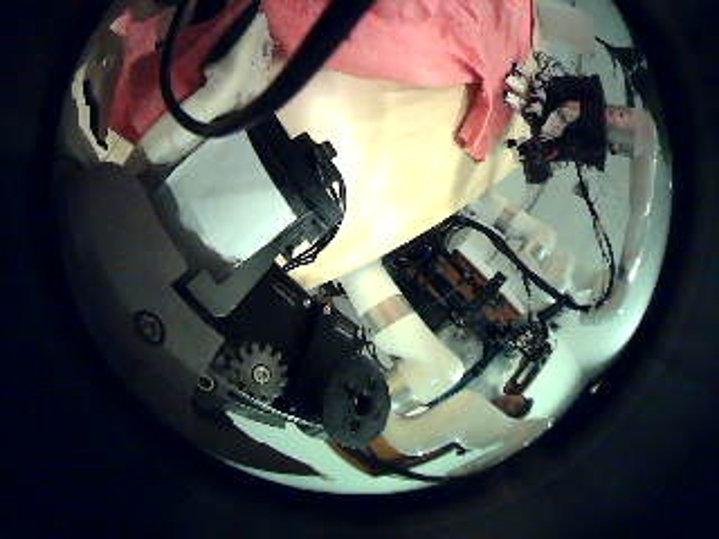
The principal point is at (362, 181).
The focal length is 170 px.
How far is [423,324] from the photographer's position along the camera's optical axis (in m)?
0.226

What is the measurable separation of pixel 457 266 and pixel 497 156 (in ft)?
1.013

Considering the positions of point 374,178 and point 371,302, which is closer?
point 374,178

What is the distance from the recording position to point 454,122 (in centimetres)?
21.4

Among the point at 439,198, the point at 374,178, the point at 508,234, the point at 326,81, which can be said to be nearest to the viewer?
the point at 326,81

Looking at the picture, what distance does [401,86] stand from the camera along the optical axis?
0.490 feet

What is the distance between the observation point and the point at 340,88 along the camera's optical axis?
126mm

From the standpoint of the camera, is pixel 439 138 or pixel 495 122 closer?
pixel 439 138

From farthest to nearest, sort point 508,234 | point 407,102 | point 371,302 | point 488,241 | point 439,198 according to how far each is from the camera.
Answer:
1. point 488,241
2. point 508,234
3. point 439,198
4. point 371,302
5. point 407,102

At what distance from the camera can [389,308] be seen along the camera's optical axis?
242 mm

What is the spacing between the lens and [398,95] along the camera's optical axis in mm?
154

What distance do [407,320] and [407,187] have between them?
22.1 cm

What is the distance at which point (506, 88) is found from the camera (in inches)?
9.44

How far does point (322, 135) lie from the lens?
0.462ft

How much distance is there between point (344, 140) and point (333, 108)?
0.101 ft

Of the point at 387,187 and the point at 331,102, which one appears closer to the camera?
the point at 331,102

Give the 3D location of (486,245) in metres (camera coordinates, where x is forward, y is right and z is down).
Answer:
(1.335, 1.189, 0.612)

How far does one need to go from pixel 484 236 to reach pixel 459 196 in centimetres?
144.4

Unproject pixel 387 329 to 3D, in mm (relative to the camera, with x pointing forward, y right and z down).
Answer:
(216, 41, 236)

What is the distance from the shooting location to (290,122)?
0.122 meters

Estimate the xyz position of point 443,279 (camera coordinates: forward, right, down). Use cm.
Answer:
(69.1, 38.8, 46.5)

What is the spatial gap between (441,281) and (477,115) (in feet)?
2.532

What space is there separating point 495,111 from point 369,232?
0.319 meters
